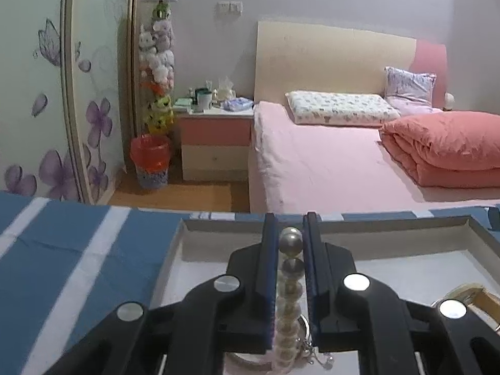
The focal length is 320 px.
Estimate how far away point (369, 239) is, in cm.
30.5
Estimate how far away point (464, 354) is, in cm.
5.1
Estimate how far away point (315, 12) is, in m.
2.007
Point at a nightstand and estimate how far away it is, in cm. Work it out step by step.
Pixel: (216, 139)
Edges: (214, 108), (214, 181)
Size in the image = 181 − 108 = 73 px
Actual size ≈ 45.5 cm
Distance from the camera = focal length × actual size ÷ size in the image = 320 × 45.5 ÷ 73 = 199.5 cm
